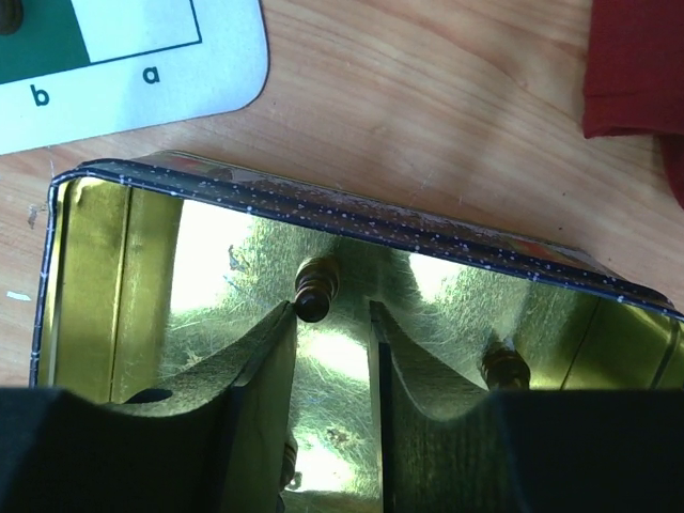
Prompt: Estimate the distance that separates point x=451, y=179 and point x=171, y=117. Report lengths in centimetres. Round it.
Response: 10 cm.

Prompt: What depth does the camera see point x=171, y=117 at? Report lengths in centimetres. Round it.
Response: 15 cm.

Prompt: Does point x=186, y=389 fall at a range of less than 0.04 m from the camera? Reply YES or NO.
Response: NO.

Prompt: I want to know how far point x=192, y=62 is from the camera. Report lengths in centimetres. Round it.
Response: 15 cm.

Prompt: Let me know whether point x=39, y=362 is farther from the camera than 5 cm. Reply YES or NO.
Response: YES.

